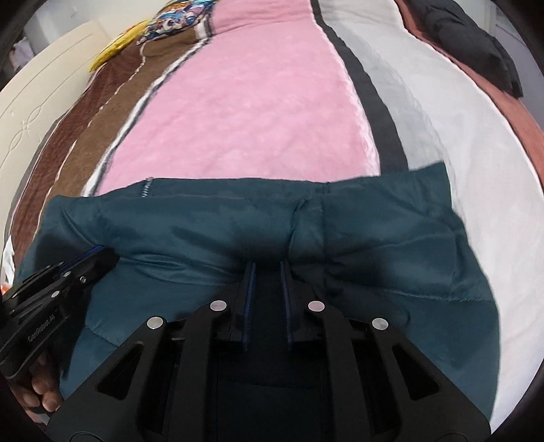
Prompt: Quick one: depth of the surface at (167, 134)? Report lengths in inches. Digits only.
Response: 9.9

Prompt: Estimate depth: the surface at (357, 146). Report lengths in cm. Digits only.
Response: 18.1

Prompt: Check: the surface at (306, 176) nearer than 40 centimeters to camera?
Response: yes

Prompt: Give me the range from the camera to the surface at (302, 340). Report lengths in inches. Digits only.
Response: 2.7

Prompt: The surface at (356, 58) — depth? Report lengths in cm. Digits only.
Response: 26.5

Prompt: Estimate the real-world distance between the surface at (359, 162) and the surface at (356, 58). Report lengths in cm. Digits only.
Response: 26.0

